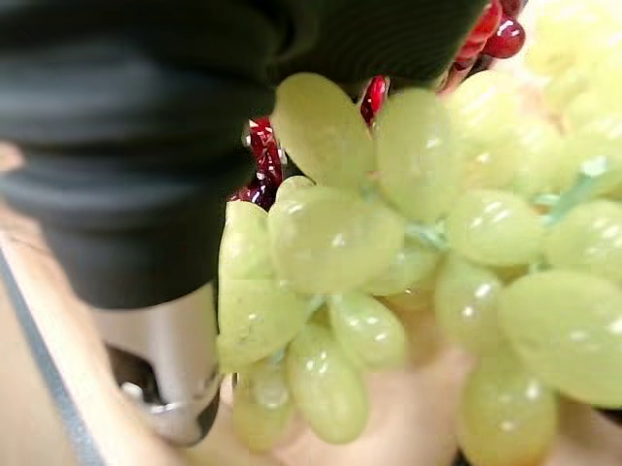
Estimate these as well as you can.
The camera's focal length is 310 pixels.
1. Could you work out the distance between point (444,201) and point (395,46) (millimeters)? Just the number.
38
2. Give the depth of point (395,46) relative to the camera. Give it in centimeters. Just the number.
6.8
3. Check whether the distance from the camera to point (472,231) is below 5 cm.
No.
